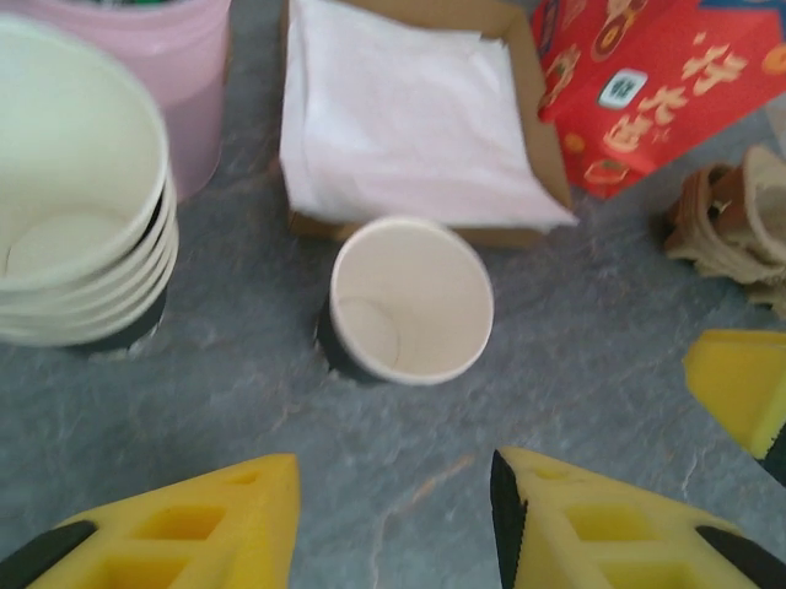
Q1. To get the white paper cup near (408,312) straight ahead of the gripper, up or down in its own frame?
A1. Down

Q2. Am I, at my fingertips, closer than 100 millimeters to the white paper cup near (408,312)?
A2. No

